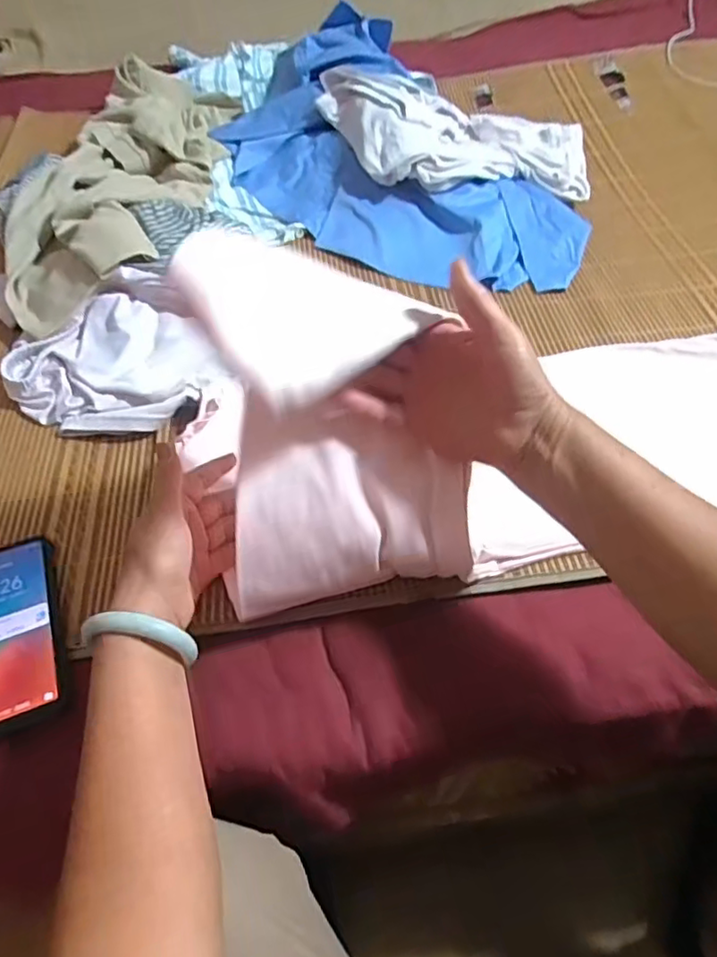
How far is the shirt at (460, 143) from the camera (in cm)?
87.2
